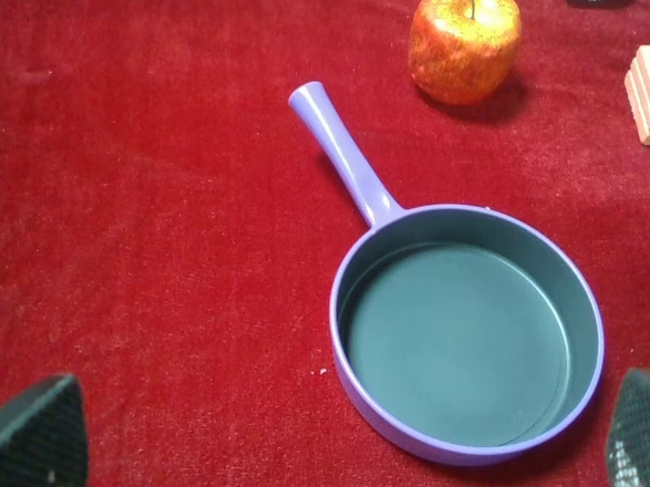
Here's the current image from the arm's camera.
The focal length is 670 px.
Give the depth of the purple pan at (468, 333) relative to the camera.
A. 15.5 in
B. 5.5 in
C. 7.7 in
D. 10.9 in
A

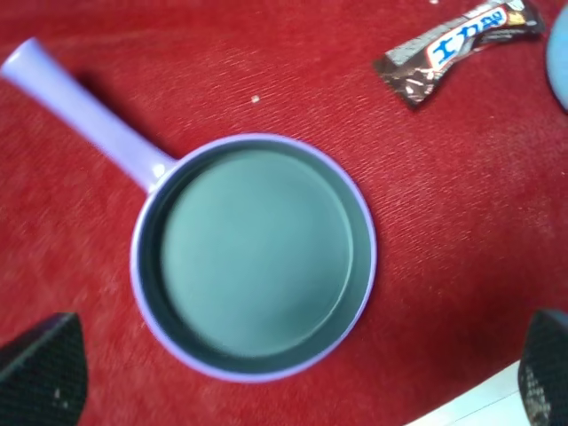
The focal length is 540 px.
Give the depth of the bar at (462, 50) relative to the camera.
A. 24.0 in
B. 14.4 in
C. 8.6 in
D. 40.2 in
B

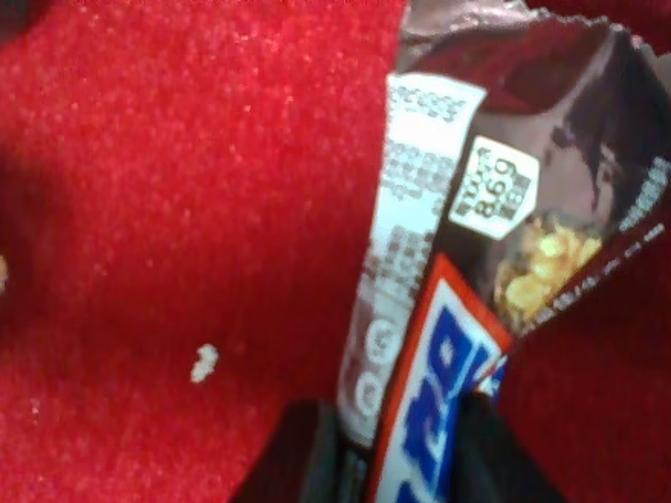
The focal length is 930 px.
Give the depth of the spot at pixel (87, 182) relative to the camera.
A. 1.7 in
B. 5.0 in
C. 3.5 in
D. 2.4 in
B

